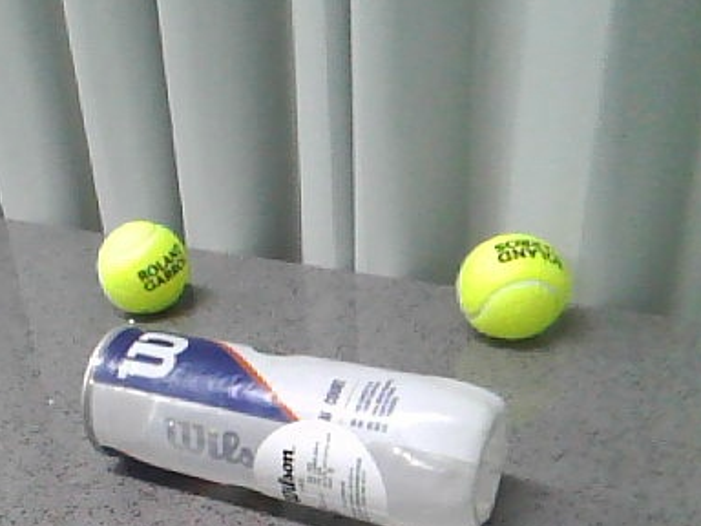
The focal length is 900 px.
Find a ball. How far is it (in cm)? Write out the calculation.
Position in the image: (513, 284)
Edges: (457, 286), (570, 286)
Size in the image = 570 − 457 = 113 px
True size ≈ 6.7 cm
Distance from the camera = focal length × true size / size in the image = 900 × 6.7 / 113 = 53.4 cm
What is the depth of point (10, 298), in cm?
72.9
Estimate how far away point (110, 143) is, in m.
0.763
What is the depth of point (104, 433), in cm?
46.6
